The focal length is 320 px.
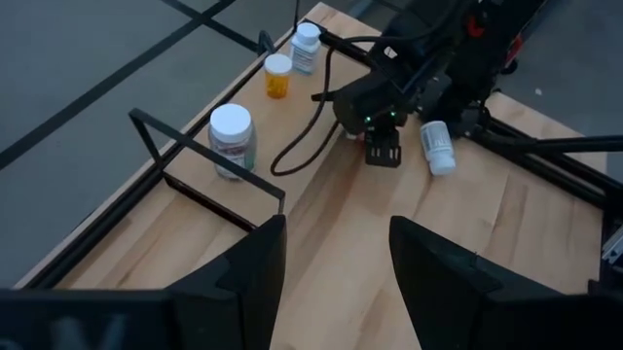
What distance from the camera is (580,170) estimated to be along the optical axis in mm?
642

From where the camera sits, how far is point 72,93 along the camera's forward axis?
153.8cm

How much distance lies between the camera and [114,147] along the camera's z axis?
1.436 m

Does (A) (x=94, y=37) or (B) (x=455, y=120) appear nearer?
(B) (x=455, y=120)

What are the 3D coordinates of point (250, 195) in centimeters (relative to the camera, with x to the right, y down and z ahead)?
(-9.4, 2.7, 47.1)

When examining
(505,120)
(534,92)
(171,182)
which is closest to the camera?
(171,182)

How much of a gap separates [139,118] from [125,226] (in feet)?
0.647

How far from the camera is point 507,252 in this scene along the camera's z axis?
0.546 metres

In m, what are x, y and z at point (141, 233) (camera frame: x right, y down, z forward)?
(-0.254, 0.083, 0.462)

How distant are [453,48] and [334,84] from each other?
0.906ft

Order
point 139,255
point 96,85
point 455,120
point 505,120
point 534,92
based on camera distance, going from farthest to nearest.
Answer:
point 534,92 → point 96,85 → point 505,120 → point 455,120 → point 139,255

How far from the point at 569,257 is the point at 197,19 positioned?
2.142 metres

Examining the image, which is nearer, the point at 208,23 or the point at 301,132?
the point at 301,132

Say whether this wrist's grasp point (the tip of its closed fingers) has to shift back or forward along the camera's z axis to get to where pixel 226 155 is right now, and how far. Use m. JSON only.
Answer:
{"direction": "forward", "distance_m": 0.302}

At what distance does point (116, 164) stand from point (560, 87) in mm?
2715

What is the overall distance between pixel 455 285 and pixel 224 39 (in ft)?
6.932

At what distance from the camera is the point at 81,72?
1610 millimetres

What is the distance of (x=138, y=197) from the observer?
47.9cm

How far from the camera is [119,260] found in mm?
440

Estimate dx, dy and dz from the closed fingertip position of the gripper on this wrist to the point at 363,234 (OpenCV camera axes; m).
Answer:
(0.072, 0.075, 0.409)

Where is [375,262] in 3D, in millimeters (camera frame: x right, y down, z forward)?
(98, 134, 500)

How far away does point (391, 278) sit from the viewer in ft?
1.611

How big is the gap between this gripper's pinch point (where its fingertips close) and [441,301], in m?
0.043

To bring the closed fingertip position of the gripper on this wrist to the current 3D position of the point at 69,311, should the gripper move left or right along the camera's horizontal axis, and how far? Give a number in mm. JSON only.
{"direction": "left", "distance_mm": 37}

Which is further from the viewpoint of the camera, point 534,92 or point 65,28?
point 534,92

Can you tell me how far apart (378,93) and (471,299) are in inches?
14.21

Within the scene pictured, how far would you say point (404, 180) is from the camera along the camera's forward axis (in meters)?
0.582
